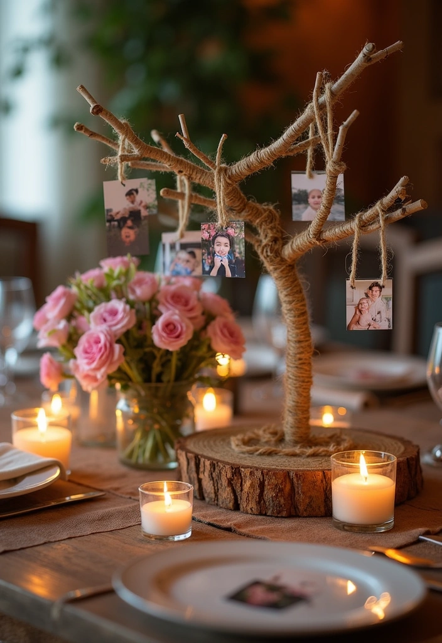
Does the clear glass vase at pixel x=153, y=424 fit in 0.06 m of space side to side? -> No
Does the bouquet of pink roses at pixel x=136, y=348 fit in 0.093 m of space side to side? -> No
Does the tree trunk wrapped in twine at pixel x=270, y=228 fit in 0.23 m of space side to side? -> No
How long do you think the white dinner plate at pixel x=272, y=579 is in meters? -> Around 0.26 m long.
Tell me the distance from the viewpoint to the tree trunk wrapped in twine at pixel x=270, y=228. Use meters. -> The camera is 1.34 m from the tree trunk wrapped in twine at pixel x=270, y=228.
